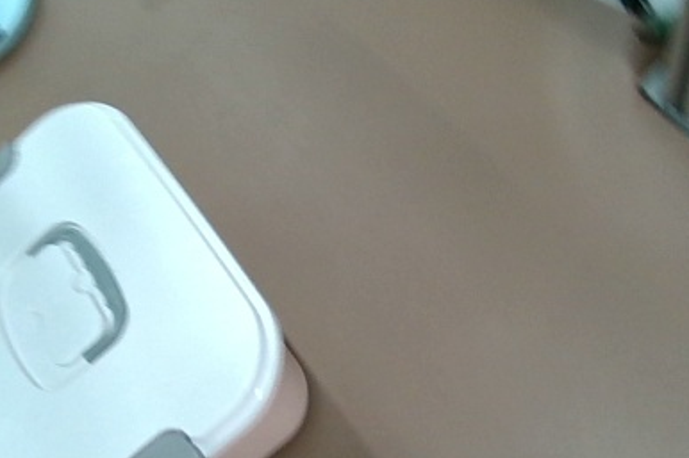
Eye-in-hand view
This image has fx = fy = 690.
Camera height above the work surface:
52.8 centimetres.
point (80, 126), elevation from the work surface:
13.8 centimetres.
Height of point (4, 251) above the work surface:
13.6 centimetres.
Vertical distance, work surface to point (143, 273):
13.7 centimetres.
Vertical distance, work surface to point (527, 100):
0.0 centimetres.
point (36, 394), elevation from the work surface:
13.6 centimetres.
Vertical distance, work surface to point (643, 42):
0.0 centimetres.
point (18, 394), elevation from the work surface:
13.6 centimetres.
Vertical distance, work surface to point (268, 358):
13.3 centimetres.
